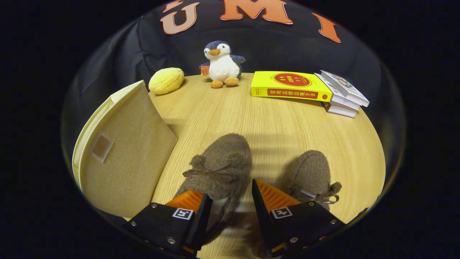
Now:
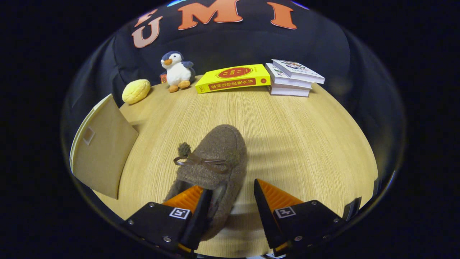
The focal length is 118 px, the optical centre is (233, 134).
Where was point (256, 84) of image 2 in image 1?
[317, 98]
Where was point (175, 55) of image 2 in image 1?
[223, 46]
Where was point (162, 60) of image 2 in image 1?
[207, 49]
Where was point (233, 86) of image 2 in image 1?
[294, 96]
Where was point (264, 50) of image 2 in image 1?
[311, 58]
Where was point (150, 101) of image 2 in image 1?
[186, 94]
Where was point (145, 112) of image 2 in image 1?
[182, 109]
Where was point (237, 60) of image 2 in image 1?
[284, 64]
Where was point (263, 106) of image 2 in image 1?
[325, 124]
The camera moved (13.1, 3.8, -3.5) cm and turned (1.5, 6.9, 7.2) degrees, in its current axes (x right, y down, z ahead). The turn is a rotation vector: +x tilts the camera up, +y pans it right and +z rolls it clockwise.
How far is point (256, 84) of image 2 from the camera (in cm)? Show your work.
Same point in image 1: (317, 98)
Lens distortion: too large to triangulate
Depth by eye ≈ 35.2 cm
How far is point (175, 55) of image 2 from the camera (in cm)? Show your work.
Same point in image 1: (223, 46)
Lens distortion: too large to triangulate
Depth by eye ≈ 34.6 cm
